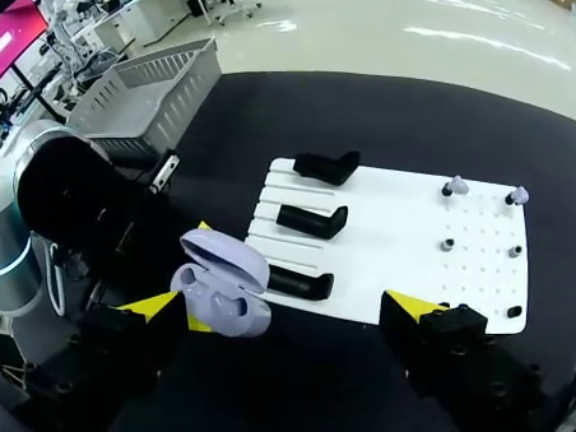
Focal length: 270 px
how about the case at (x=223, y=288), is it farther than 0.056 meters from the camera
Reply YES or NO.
YES
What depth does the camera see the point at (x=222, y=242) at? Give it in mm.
approx. 119 millimeters
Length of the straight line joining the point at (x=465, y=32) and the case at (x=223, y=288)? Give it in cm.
approx. 265.3 centimeters
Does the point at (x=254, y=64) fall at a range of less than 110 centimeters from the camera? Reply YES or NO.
NO
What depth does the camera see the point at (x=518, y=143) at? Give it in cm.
approx. 24.9 centimeters
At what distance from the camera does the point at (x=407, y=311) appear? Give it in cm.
approx. 8.6 centimeters
